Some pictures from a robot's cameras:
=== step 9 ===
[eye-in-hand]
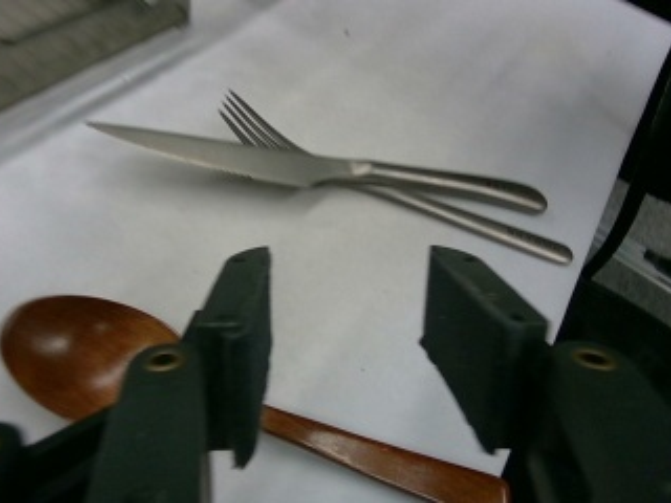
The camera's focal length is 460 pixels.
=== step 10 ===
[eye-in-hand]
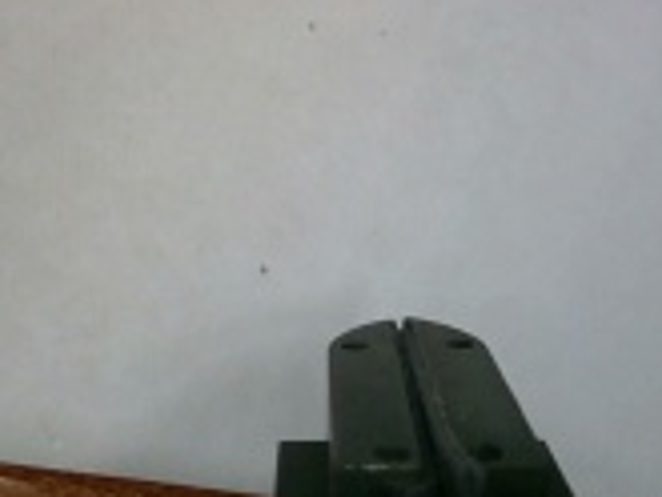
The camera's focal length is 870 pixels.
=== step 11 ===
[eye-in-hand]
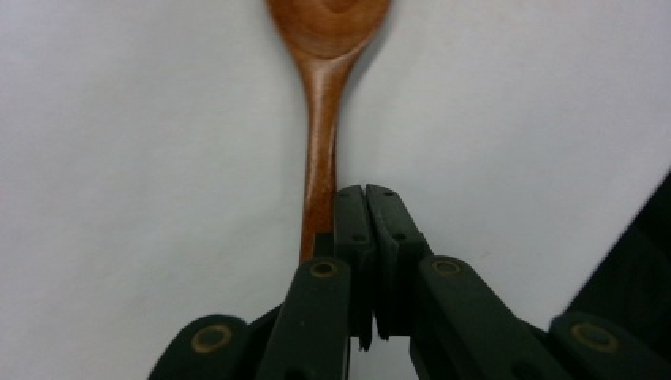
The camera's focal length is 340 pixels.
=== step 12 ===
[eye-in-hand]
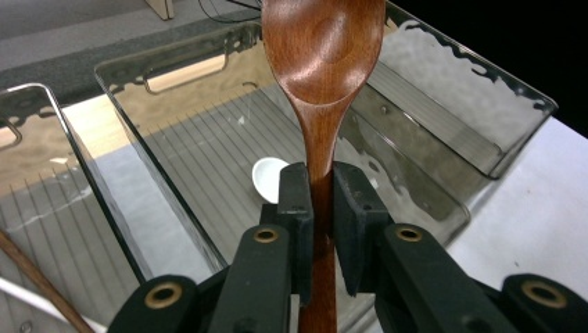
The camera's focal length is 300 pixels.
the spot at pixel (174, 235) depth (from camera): 24cm
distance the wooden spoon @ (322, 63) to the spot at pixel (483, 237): 28cm
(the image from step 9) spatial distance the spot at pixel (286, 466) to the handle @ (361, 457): 3cm
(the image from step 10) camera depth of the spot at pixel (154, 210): 12cm
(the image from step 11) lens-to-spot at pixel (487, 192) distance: 11cm
